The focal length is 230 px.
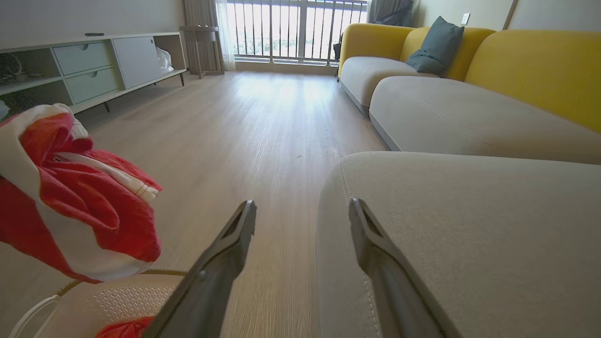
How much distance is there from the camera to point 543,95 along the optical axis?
887mm

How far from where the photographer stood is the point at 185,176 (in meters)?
0.990

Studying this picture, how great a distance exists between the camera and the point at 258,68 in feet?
10.374

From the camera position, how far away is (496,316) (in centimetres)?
20.1

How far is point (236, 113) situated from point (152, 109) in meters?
0.622

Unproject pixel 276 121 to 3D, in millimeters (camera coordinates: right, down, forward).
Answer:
(-157, -317, 1585)

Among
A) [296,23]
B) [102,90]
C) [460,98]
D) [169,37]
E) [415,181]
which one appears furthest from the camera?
[296,23]

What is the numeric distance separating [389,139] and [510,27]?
42.96 inches

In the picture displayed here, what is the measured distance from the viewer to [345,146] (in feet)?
4.231

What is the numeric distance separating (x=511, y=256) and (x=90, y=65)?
185.2cm

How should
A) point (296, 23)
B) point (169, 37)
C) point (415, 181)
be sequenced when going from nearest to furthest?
1. point (415, 181)
2. point (169, 37)
3. point (296, 23)

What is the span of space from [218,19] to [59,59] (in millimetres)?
2109

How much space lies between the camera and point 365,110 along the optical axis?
1659 millimetres

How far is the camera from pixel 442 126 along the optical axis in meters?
0.792

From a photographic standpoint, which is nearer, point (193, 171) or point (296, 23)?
point (193, 171)

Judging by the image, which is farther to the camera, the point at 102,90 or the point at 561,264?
the point at 102,90

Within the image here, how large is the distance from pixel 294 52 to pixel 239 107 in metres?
1.857

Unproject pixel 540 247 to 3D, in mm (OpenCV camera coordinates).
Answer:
(278, 92, 258)

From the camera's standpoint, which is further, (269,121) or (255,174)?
(269,121)

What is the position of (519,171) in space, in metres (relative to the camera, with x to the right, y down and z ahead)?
(0.396, 0.006, 0.410)

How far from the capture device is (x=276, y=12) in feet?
9.839

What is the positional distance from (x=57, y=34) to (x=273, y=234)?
6.184ft

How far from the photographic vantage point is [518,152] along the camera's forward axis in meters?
0.573
